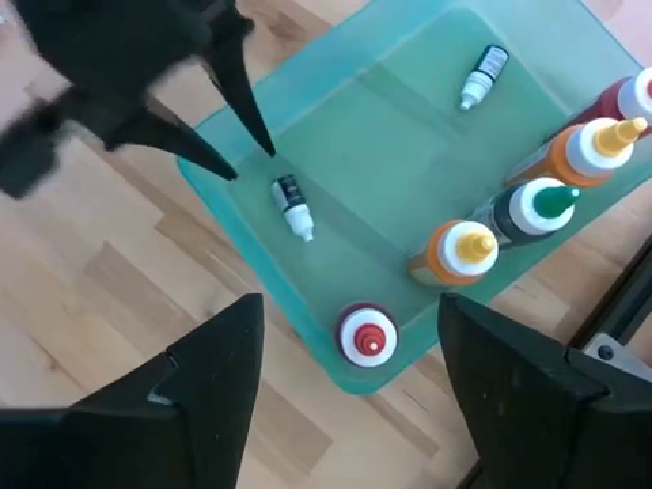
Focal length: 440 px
Input: The teal tray at (397,160) fixed: must the gripper move left to align with it?
Output: No
Input: Which way, right or left, must a person slide the red-capped dropper bottle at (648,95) in this image to put it in line with the gripper?
Output: Left
